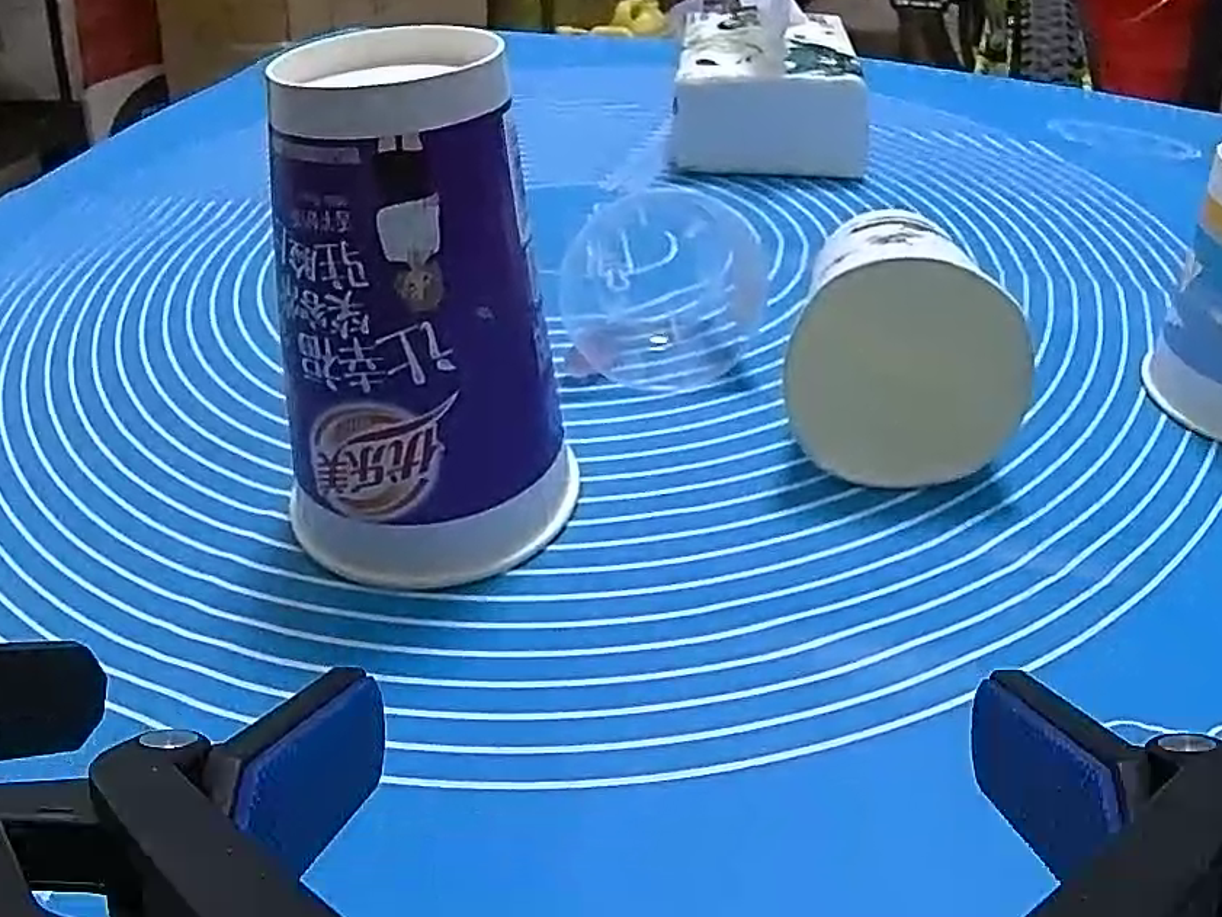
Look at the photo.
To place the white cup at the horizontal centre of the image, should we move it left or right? left
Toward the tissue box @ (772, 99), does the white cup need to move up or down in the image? up
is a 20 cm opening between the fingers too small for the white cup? No.
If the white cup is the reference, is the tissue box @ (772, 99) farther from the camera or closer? farther
